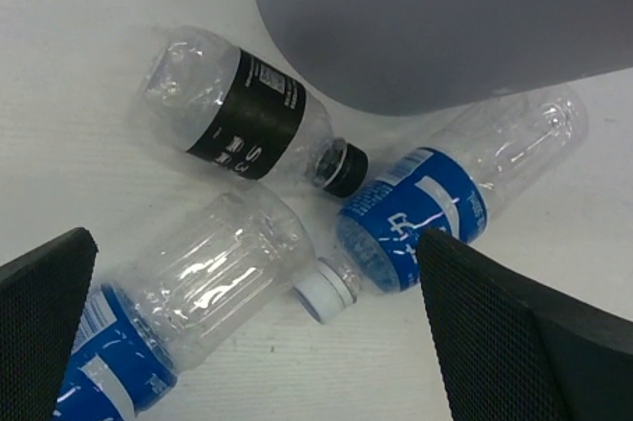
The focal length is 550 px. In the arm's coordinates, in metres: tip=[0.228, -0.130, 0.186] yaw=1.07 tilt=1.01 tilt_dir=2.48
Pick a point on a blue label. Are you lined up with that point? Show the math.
Blue label: pixel (425, 191)
Going straight down, the gripper lands at: (195, 265)
Offset right in the image ≈ 0.125 m
Offset up in the image ≈ 0.040 m
Image right, in the arm's axes = (cos(yaw), sin(yaw)) = (cos(1.07), sin(1.07)) = (0.480, 0.877)
Image up, in the arm's axes = (-sin(yaw), cos(yaw)) = (-0.877, 0.480)
Move = offset right · image right + offset up · image up = 0.125 · (0.480, 0.877) + 0.040 · (-0.877, 0.480) = (0.025, 0.129) m
New position = tip + move = (0.228, -0.130) + (0.025, 0.129) = (0.253, -0.001) m
Distance to move = √(0.025² + 0.129²) = 0.131 m
Lined up (within 0.02 m)? 0.131 ≥ 0.02, so no
